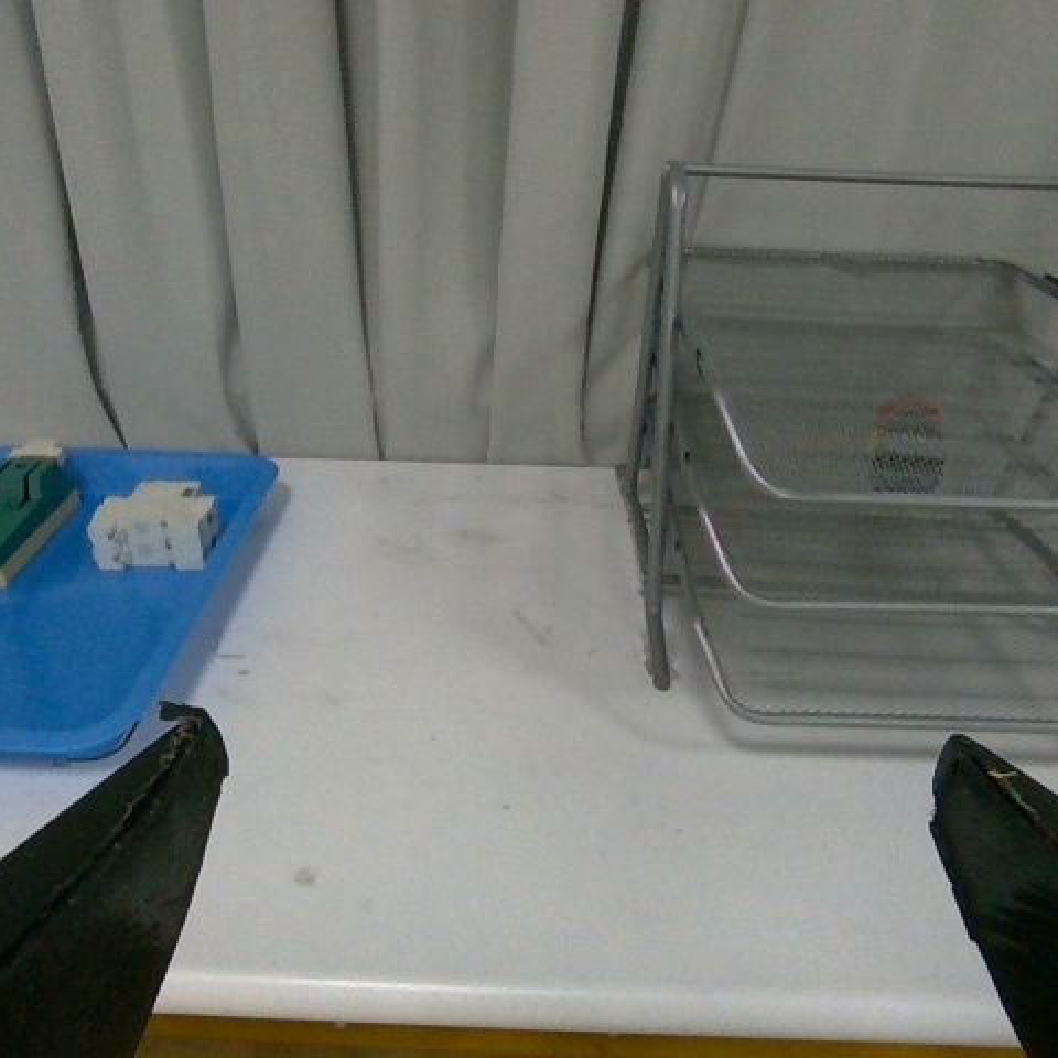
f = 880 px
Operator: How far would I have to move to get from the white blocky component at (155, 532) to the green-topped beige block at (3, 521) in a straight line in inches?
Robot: 4.3in
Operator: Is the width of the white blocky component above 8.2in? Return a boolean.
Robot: false
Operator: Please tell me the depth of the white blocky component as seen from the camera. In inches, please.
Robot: 23.1in
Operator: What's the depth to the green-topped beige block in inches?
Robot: 23.4in
